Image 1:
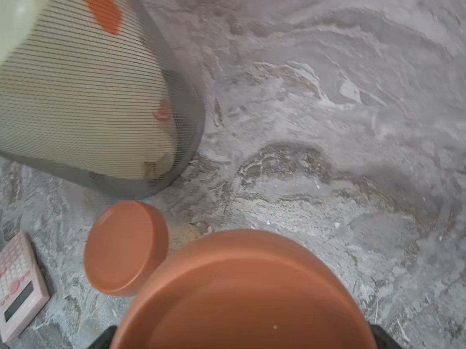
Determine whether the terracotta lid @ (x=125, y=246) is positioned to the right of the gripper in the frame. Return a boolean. false
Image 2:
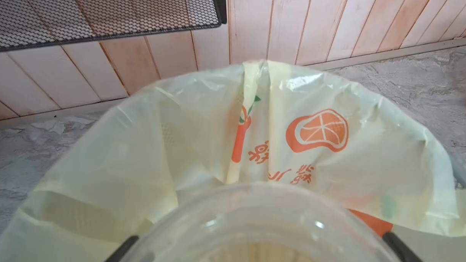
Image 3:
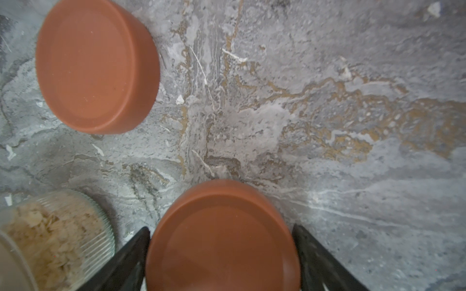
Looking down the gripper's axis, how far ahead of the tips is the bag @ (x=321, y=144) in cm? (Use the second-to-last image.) 11.8
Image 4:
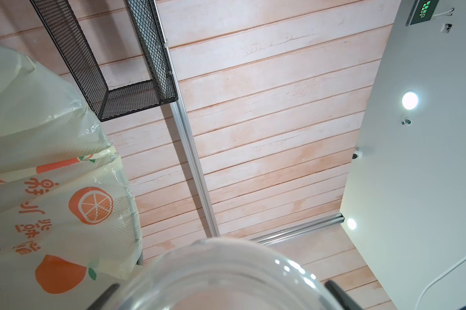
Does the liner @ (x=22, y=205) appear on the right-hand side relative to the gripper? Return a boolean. false
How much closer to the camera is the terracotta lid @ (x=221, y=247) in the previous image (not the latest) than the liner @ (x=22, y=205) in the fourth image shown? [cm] 18.1
